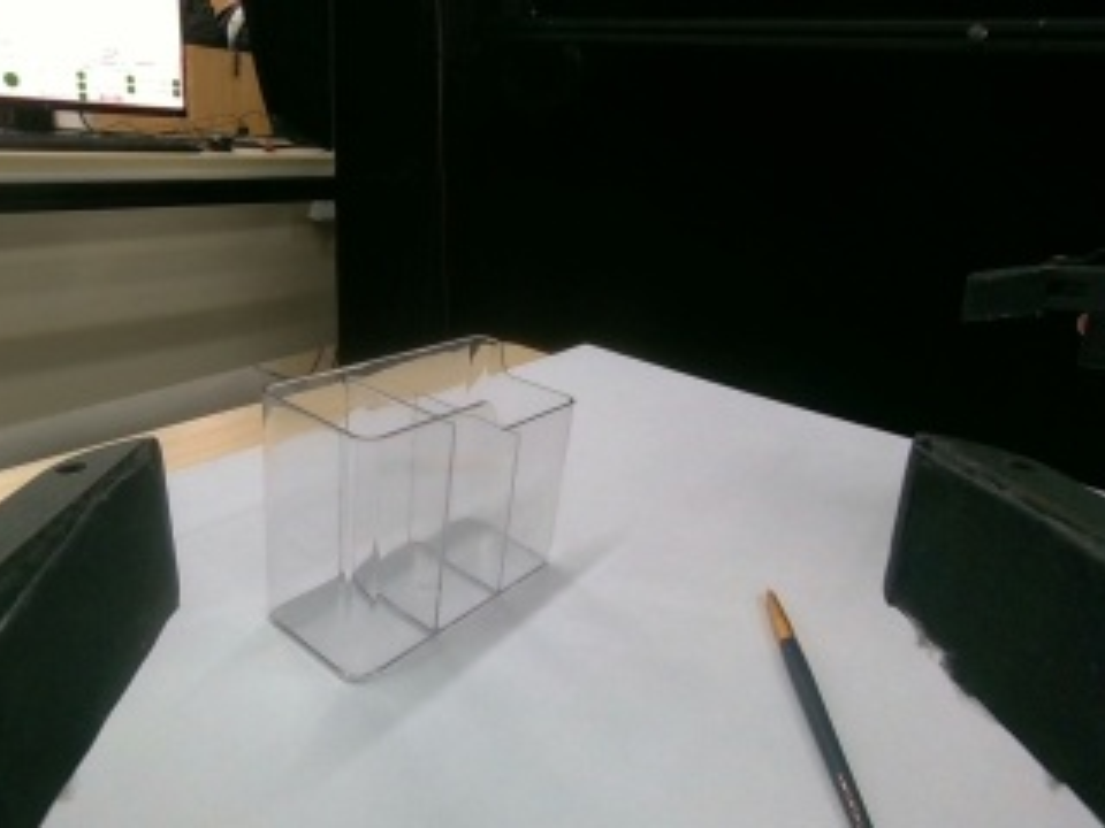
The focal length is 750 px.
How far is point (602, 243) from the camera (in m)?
1.189
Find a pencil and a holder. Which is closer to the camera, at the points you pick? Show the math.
Pencil: pixel (802, 681), depth ≈ 29.1 cm
Holder: pixel (412, 439), depth ≈ 25.6 cm
Compare the depths: 25.6 < 29.1
Closer: holder
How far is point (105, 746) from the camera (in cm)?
24.3
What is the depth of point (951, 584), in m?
0.073
